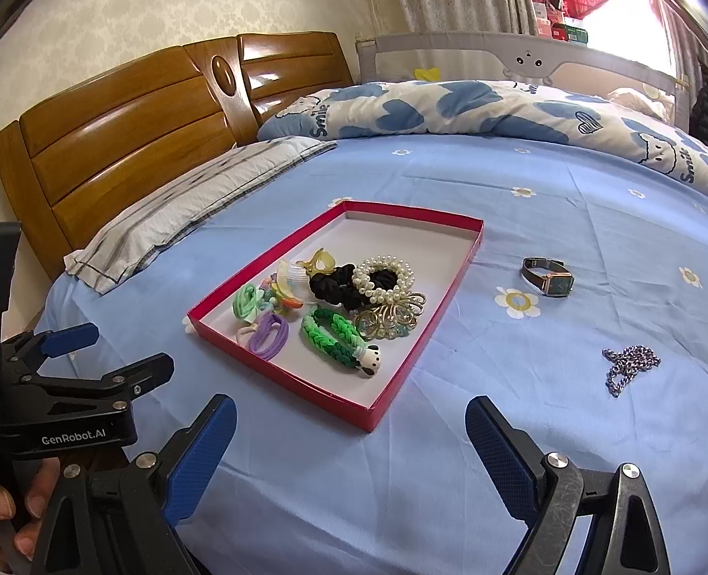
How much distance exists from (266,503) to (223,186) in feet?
2.075

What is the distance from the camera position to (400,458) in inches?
6.13

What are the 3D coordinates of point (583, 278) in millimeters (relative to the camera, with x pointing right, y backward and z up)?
(251, -259, 15)

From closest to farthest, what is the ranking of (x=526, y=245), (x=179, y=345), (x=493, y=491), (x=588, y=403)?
1. (x=493, y=491)
2. (x=588, y=403)
3. (x=179, y=345)
4. (x=526, y=245)

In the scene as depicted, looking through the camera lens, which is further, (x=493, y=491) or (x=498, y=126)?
(x=498, y=126)

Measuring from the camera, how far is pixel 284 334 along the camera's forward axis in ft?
0.826

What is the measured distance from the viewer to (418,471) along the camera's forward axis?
147 millimetres

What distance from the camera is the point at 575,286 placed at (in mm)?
254

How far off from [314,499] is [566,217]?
0.466m

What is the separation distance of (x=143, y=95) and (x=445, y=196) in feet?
3.201

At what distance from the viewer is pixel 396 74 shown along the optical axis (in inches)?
55.16

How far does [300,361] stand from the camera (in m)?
0.232

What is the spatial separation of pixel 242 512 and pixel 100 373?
25.7 cm

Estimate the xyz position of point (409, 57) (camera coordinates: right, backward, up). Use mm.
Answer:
(309, -1301, 1292)

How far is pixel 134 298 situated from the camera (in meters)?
0.360

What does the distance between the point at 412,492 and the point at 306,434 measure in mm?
78

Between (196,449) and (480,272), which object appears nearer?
(196,449)

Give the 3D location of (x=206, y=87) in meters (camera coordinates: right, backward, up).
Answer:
(-0.530, -0.829, 0.752)

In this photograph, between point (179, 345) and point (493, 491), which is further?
point (179, 345)

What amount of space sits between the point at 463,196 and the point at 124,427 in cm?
49.1

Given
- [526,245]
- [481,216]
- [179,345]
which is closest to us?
[179,345]

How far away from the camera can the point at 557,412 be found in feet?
0.516

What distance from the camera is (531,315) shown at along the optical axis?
0.234 metres
